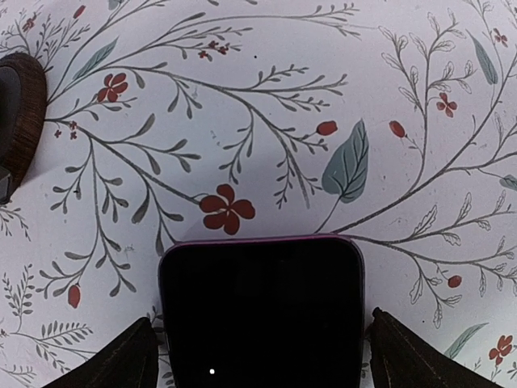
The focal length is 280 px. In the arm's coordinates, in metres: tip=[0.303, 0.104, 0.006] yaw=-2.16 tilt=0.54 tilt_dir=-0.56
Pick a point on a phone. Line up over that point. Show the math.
Phone: at (262, 313)
Going straight down, the gripper lands at: (262, 333)
Gap right in the image ≈ 0.001 m
Gap up in the image ≈ 0.011 m
Image right, in the arm's axes = (cos(yaw), sin(yaw)) = (cos(-2.16), sin(-2.16)) = (-0.556, -0.831)
Image up, in the arm's axes = (-sin(yaw), cos(yaw)) = (0.831, -0.556)
Move = gap right · image right + gap up · image up = 0.001 · (-0.556, -0.831) + 0.011 · (0.831, -0.556) = (0.009, -0.007) m
Goal = tip + move = (0.303, 0.104) + (0.009, -0.007) = (0.312, 0.097) m
Distance to move = √(0.009² + (-0.007)²) = 0.011 m
Lined up before the move (within 0.02 m)? 0.011 < 0.02, so yes
